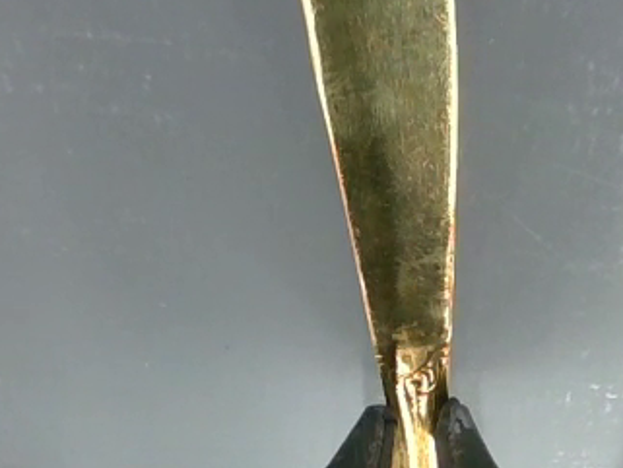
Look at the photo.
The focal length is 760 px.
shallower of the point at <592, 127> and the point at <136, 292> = point at <592, 127>
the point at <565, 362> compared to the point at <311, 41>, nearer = point at <311, 41>
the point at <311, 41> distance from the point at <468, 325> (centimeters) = 6.6
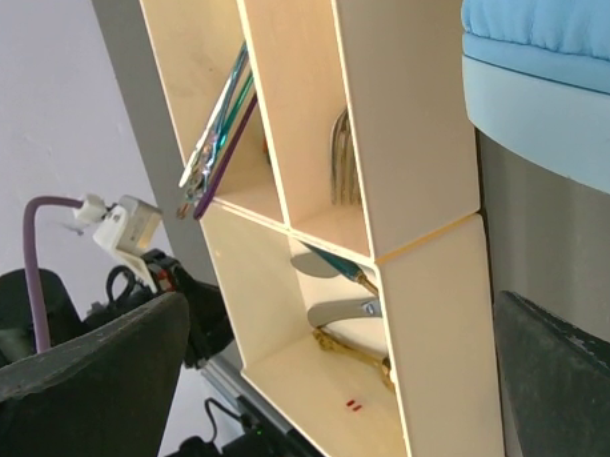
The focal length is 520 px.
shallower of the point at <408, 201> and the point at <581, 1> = point at <581, 1>
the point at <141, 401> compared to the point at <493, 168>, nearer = point at <141, 401>
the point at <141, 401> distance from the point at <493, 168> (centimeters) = 18.7
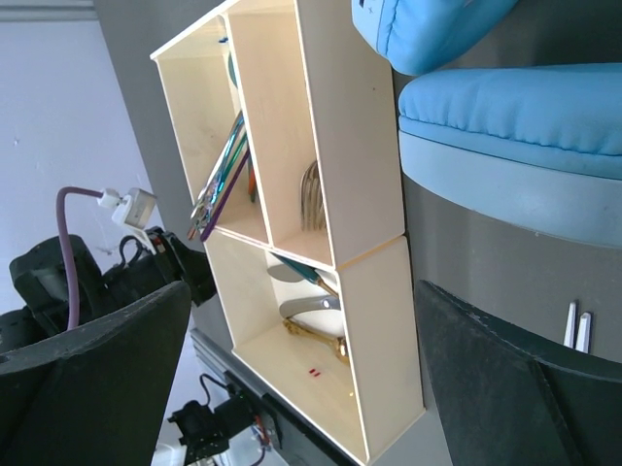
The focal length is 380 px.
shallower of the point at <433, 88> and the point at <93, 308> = point at <433, 88>
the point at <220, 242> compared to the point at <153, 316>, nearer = point at <153, 316>
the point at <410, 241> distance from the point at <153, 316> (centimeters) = 20.5
